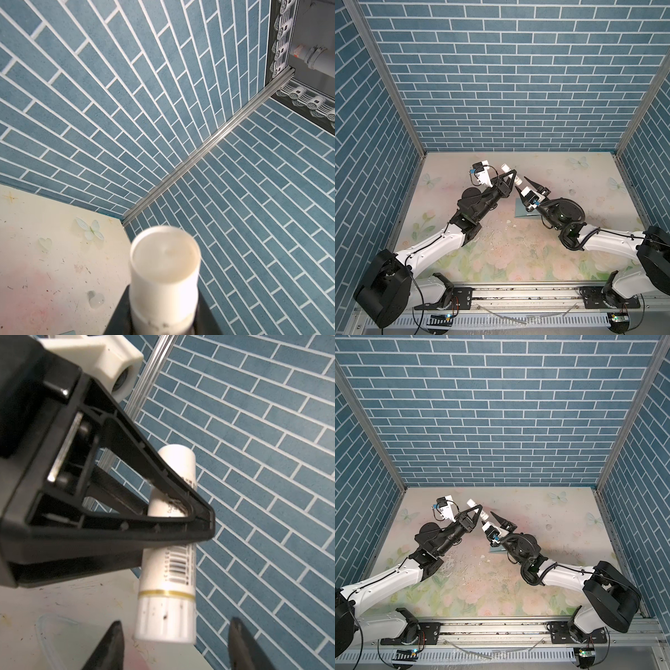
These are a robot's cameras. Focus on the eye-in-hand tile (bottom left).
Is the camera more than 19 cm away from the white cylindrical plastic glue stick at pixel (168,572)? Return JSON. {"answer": false}
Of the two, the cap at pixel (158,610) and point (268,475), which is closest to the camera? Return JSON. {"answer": "cap at pixel (158,610)"}
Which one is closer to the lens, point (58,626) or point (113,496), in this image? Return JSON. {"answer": "point (113,496)"}
